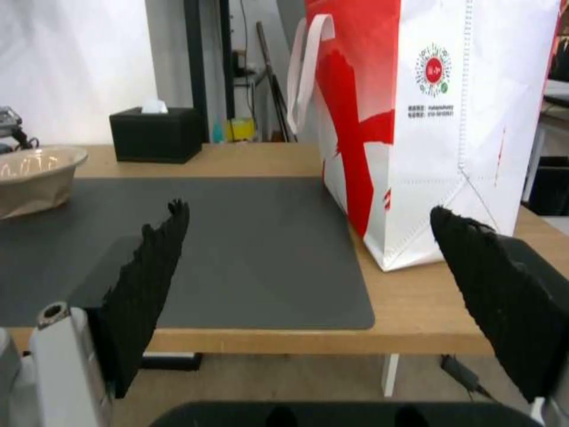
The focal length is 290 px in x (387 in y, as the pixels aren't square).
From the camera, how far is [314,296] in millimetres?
377

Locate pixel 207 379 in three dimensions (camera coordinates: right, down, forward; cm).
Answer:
(-33.2, 53.0, 122.9)

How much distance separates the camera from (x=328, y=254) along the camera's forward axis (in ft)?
1.46

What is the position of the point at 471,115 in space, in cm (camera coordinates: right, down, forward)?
(23.4, -9.4, 35.7)

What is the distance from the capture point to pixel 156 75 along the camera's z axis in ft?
2.93

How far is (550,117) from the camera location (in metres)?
1.23

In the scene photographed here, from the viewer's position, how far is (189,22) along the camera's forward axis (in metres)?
0.95

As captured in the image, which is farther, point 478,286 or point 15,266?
point 15,266

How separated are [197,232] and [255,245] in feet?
0.36

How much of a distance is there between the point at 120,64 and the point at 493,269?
3.393ft

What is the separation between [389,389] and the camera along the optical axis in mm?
1152

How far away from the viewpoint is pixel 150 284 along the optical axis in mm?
93

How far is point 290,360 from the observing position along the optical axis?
1.29m

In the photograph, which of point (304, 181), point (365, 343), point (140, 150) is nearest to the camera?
point (365, 343)

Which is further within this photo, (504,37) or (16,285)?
(16,285)

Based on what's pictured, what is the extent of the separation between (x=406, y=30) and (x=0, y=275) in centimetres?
59.6

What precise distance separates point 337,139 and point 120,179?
1.754ft

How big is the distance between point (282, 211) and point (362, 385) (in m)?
0.91

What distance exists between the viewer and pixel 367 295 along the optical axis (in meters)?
0.38

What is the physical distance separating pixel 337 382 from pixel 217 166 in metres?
0.88

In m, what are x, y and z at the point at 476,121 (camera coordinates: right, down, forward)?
(0.243, -0.089, 0.360)

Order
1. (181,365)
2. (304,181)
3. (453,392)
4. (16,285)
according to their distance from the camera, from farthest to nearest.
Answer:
(181,365) > (453,392) > (304,181) > (16,285)
